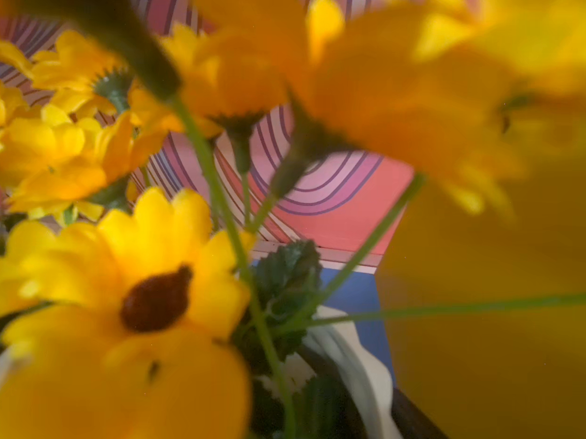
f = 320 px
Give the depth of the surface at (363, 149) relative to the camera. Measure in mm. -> 67 millimeters.
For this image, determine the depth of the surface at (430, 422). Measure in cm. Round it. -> 7 centimeters.
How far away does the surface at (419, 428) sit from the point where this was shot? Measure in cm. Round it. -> 7 centimeters.
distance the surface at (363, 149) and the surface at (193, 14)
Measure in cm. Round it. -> 33 centimeters.
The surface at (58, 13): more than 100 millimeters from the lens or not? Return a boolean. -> False
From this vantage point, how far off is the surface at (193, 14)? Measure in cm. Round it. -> 31 centimeters.
